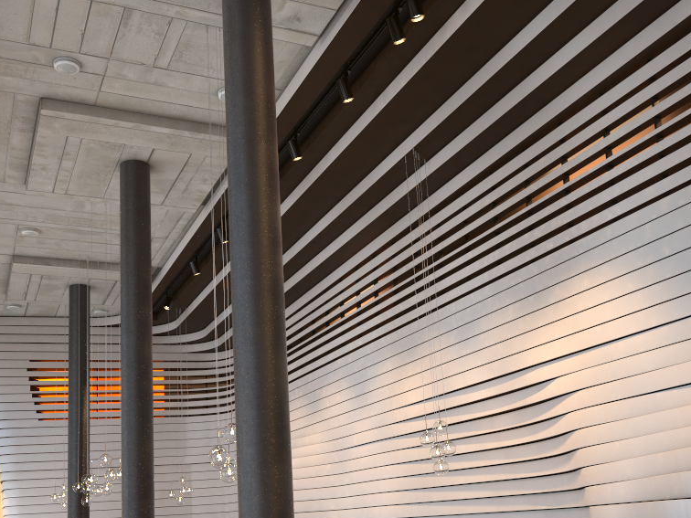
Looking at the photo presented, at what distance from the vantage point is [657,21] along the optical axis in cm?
710

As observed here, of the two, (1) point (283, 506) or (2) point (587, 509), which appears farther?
(2) point (587, 509)

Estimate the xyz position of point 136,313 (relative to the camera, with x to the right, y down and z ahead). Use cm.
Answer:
(-251, 66, 964)

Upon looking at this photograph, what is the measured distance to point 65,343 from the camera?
17.3m

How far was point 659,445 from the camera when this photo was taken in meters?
6.29

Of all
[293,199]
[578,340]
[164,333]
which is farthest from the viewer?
[164,333]

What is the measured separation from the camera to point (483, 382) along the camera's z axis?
29.6 ft

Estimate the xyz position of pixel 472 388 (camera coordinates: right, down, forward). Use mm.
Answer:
(1459, 1488, 9189)

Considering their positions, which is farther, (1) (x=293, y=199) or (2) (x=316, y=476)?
(2) (x=316, y=476)

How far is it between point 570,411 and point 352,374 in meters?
4.77

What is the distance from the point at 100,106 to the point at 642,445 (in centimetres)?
671

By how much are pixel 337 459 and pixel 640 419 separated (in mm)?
6257

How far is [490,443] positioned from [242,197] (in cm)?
485

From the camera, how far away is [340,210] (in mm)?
11247

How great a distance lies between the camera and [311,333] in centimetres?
1400

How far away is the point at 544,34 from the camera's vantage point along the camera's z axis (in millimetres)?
7563

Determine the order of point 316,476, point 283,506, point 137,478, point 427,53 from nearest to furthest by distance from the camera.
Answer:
point 283,506 < point 427,53 < point 137,478 < point 316,476

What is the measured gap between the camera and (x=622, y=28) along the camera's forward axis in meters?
7.24

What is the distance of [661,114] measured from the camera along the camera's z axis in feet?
23.6

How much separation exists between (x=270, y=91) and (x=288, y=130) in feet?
11.7

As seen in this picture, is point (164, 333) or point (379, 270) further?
point (164, 333)

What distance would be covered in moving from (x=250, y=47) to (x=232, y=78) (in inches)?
10.3

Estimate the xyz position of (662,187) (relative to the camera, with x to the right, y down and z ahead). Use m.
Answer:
(2.64, -0.58, 6.92)
